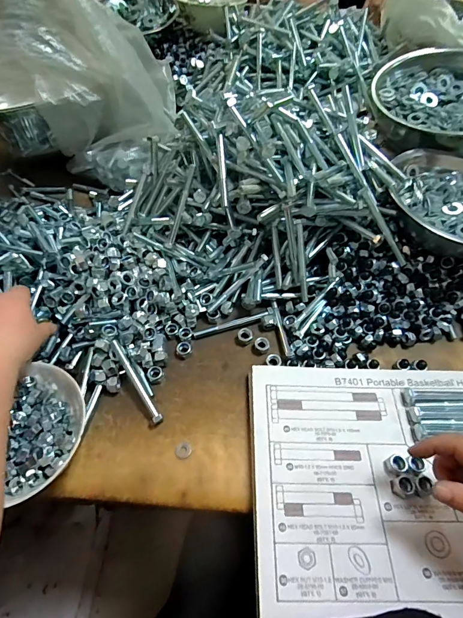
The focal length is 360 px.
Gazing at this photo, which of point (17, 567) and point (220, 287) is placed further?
point (17, 567)

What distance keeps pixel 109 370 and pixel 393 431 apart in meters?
0.314

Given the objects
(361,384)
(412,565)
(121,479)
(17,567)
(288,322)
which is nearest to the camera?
(412,565)

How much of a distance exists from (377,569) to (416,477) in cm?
8.9

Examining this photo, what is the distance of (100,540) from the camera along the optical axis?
36.13 inches

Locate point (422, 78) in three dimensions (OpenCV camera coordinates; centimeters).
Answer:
(31.3, -37.7, 59.2)

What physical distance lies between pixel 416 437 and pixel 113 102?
0.610m

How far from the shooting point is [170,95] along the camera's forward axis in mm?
676

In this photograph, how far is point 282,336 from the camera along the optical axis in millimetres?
452

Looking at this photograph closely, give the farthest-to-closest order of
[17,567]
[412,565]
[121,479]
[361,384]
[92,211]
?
[17,567] → [92,211] → [361,384] → [121,479] → [412,565]

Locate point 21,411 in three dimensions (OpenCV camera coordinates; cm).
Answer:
(-21.0, 10.3, 36.2)

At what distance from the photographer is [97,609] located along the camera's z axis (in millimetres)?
865

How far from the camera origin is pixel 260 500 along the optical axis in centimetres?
33.8

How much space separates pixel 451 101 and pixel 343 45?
0.708 feet

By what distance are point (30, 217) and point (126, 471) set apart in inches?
14.69

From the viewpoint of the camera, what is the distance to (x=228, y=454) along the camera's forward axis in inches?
14.86

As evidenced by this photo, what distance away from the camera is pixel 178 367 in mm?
435

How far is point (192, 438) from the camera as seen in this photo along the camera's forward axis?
0.387 m

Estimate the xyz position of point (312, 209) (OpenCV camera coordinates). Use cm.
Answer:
(9.5, -11.6, 42.1)

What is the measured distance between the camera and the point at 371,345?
44.4 cm

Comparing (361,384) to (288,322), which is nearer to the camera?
(361,384)

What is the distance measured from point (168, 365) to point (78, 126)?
38.9 cm

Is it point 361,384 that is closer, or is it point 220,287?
point 361,384
